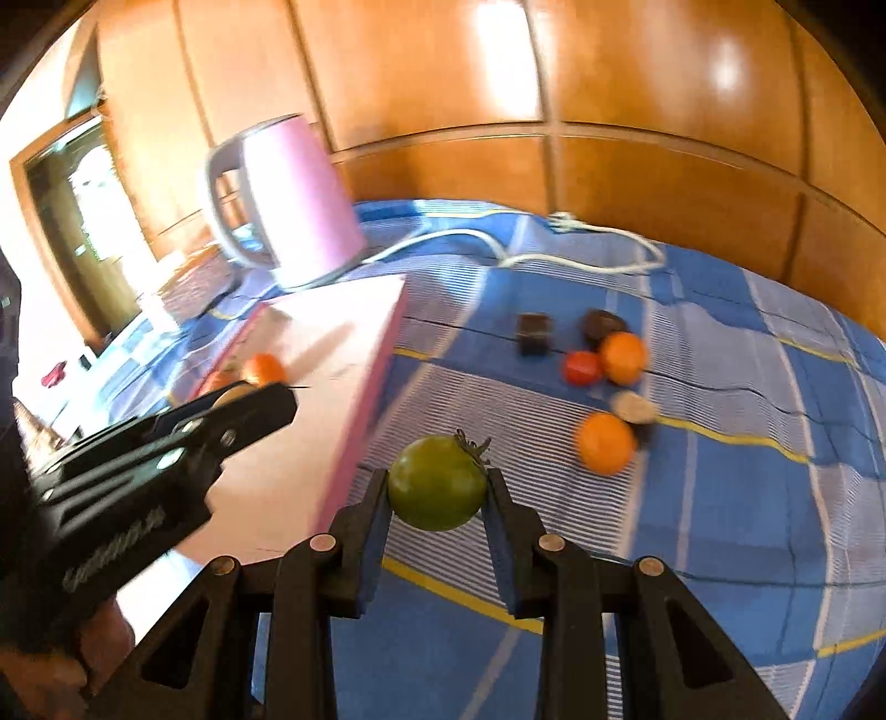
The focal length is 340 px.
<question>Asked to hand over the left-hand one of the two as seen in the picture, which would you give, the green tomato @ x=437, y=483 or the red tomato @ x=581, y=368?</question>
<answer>the green tomato</answer>
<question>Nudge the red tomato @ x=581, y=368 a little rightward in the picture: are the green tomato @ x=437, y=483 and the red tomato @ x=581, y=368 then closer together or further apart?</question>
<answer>further apart</answer>
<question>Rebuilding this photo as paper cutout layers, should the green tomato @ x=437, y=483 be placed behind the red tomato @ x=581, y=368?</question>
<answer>no</answer>
